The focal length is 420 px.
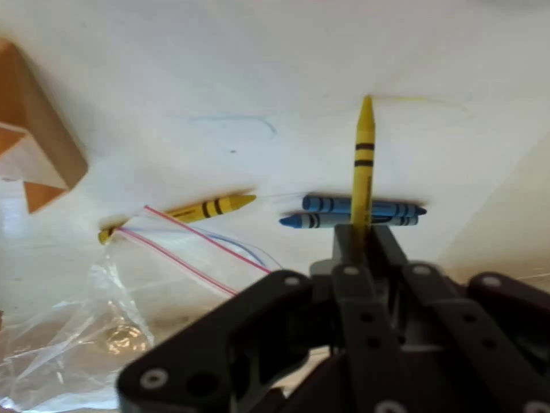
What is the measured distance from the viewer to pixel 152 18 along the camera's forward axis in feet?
0.408

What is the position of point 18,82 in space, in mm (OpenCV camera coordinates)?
(-76, -37, 126)

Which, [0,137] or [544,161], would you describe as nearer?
[0,137]

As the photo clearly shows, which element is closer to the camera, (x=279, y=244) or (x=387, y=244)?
(x=387, y=244)

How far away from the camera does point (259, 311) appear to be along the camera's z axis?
0.346ft

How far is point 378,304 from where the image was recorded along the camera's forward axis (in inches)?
4.04

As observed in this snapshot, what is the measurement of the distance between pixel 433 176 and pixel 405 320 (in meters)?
0.133

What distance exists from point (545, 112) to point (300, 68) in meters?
0.129

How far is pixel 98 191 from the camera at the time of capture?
19.4 centimetres

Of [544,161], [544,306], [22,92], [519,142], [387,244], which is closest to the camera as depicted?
[544,306]

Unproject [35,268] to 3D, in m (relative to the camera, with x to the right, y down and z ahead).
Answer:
(-0.141, 0.037, 0.250)

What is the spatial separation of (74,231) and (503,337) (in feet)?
0.668

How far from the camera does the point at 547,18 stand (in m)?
0.149

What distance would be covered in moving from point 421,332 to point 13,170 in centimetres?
13.7

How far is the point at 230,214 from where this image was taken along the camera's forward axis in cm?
23.2

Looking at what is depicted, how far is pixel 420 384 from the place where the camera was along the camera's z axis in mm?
84

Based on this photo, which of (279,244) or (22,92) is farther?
(279,244)

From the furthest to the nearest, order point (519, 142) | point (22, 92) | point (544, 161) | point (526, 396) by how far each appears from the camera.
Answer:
point (544, 161) → point (519, 142) → point (22, 92) → point (526, 396)

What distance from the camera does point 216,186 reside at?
207 millimetres

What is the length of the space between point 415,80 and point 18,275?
244 millimetres

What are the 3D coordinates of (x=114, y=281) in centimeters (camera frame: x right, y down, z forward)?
(-7.8, 3.7, 20.6)

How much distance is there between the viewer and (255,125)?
173 millimetres
